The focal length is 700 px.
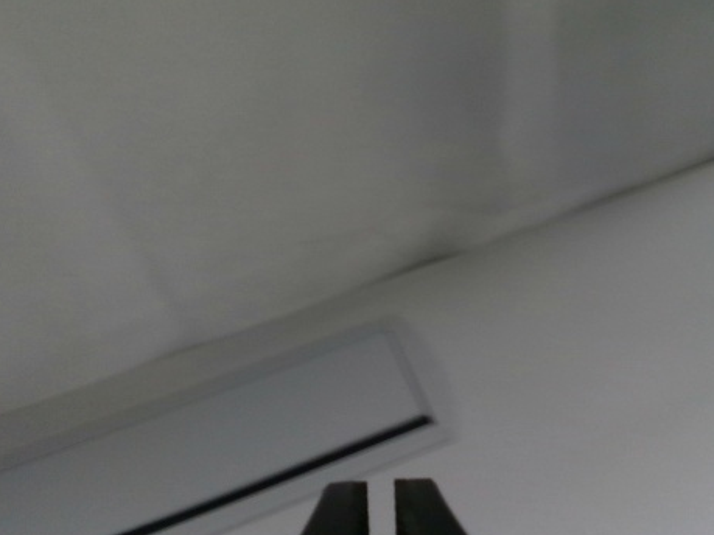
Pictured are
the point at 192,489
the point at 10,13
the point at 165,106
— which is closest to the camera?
the point at 10,13

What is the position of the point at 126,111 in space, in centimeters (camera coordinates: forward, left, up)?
(41.2, 12.9, 8.8)

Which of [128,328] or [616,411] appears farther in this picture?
[128,328]

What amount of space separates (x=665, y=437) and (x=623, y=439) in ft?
0.078

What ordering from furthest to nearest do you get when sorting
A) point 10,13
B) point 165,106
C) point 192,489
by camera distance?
point 192,489
point 165,106
point 10,13

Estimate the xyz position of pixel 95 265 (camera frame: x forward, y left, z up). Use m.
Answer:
(0.481, 0.171, 0.001)

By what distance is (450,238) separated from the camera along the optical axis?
0.554 metres

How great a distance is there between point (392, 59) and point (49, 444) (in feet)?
1.230

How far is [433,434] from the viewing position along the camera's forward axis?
44.3 cm

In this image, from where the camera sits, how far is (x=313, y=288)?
1.797 feet

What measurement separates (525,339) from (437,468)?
11.5 centimetres

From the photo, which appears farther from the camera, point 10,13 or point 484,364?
point 484,364

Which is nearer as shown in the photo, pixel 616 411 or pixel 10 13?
pixel 10 13

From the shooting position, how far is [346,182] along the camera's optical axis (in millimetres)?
490

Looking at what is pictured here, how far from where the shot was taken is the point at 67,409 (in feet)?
1.821

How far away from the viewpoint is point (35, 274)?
18.71 inches

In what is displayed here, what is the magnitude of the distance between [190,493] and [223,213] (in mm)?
184

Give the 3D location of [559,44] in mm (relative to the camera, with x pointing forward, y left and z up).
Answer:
(459, -134, 148)

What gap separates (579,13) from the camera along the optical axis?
0.447 meters

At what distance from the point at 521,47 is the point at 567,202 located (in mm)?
156

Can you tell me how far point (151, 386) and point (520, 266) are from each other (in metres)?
0.295

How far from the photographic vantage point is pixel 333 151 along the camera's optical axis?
469 mm

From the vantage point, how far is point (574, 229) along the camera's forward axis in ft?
1.803
